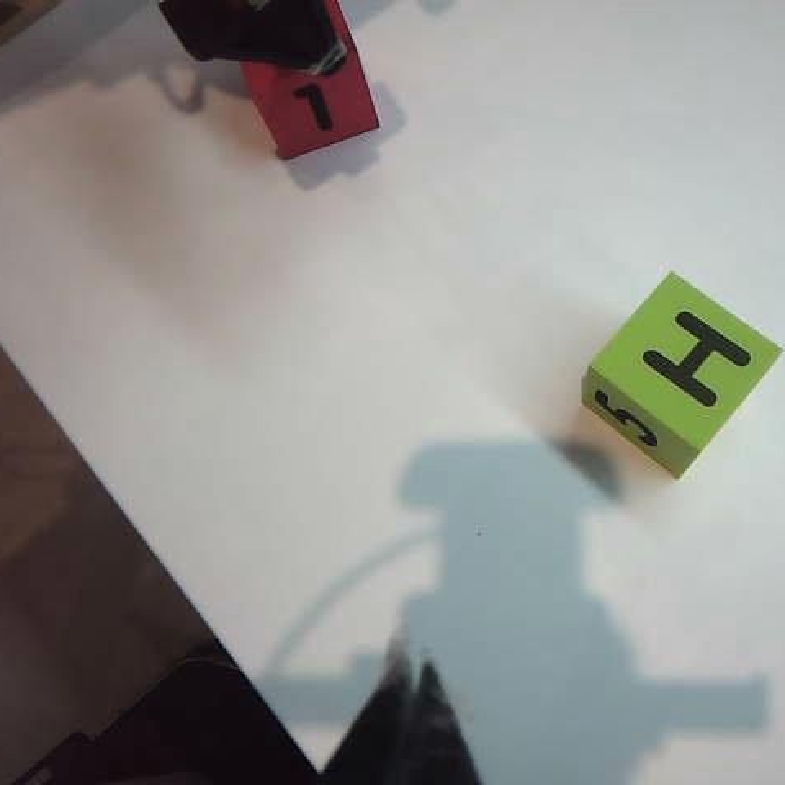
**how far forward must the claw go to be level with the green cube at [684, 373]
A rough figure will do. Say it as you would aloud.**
One hundred seventy-six millimetres

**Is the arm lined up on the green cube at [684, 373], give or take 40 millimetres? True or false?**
False

